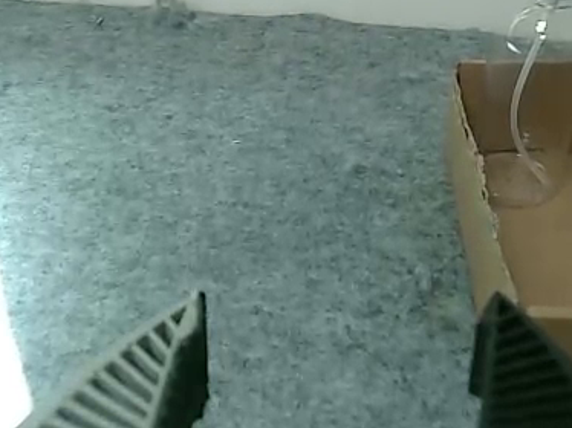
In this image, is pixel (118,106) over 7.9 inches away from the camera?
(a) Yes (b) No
a
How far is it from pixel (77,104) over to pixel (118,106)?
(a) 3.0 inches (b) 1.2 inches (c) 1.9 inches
b
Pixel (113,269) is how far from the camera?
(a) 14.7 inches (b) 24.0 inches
a
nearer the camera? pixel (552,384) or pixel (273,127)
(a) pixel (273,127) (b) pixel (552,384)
b
